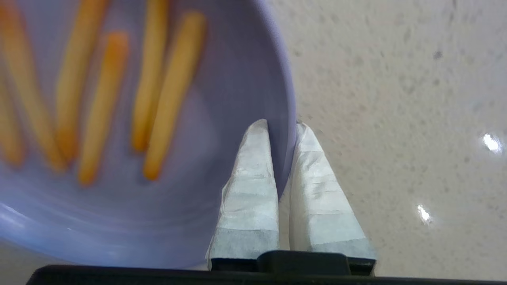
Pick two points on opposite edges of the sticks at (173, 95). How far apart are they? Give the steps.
Actual span ≈ 1.3 cm
Edge pixels: (160, 92), (184, 98)
Span in the image = sqrt((184 - 160)^2 + (98 - 92)^2) = 25 px
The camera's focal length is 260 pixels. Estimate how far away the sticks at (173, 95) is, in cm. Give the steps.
Distance = focal length * actual span / span in the image = 260 * 1.3 / 25 = 13.5 cm
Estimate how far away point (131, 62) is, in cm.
12.8
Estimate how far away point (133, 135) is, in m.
0.147
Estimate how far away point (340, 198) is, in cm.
8.6
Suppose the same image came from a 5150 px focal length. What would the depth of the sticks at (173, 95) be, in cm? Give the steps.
Distance = focal length * actual span / span in the image = 5150 * 1.3 / 25 = 267.8 cm
